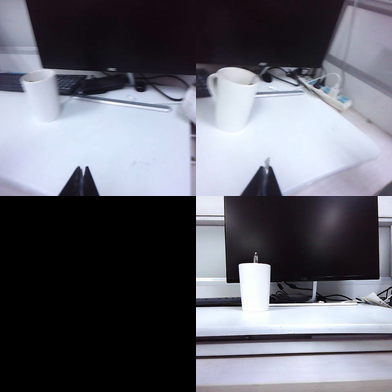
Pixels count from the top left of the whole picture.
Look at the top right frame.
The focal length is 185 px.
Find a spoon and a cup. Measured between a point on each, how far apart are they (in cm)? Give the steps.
Spoon: pixel (255, 76), depth: about 40.3 cm
Cup: pixel (232, 102), depth: about 36.5 cm
Gap across the image: about 6.8 cm
Depth gap = 40.3 - 36.5 = 3.8 cm
Straight-line distance = sqrt(gap across the image^2 + depth gap^2) = sqrt(6.8^2 + 3.8^2) = 7.8 cm
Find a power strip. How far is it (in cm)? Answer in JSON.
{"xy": [334, 100], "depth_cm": 79.2}
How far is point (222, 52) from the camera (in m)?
0.486
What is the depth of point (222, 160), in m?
0.339
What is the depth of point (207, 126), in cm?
40.1
